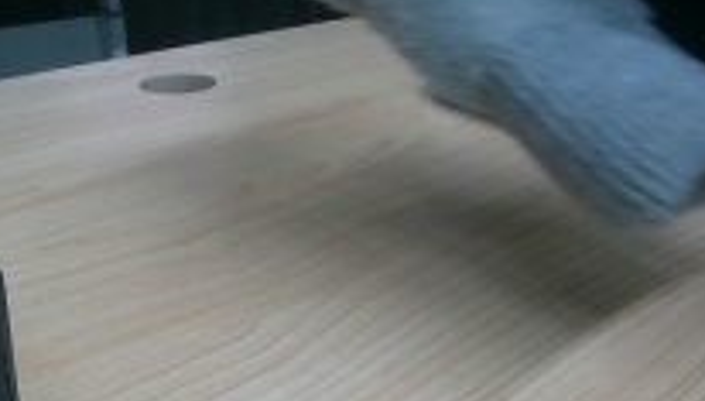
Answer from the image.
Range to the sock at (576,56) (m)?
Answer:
About 0.213 m from the camera.
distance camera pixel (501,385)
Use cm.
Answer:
It's 21.3 cm away.
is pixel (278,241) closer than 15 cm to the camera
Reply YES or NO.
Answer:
NO
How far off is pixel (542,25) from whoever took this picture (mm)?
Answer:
222 mm from the camera.
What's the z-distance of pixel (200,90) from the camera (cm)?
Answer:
47.5 cm or so.
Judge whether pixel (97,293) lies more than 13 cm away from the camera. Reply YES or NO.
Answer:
YES
